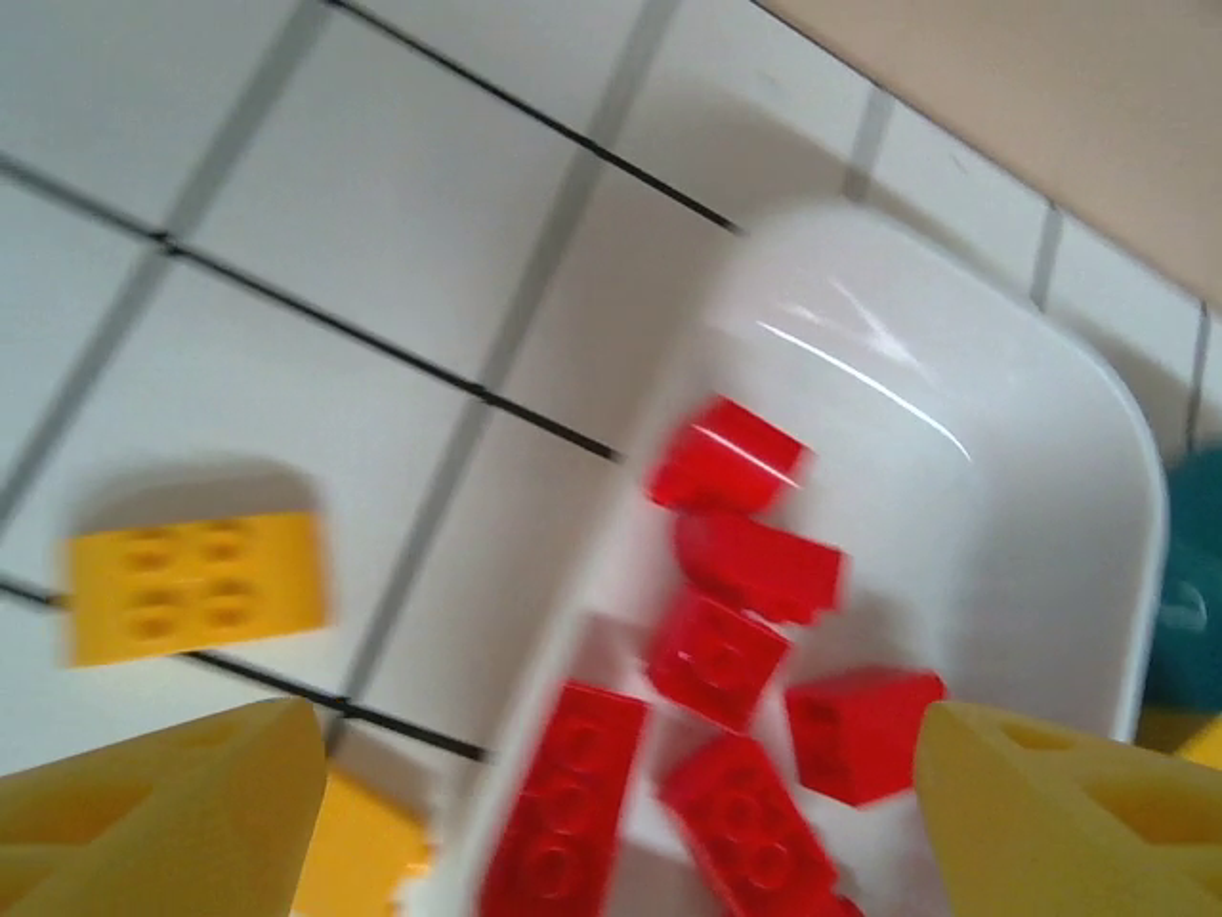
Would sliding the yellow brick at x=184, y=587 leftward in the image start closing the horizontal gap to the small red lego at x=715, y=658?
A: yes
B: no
B
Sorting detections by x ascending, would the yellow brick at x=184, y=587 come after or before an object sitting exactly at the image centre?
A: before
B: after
A
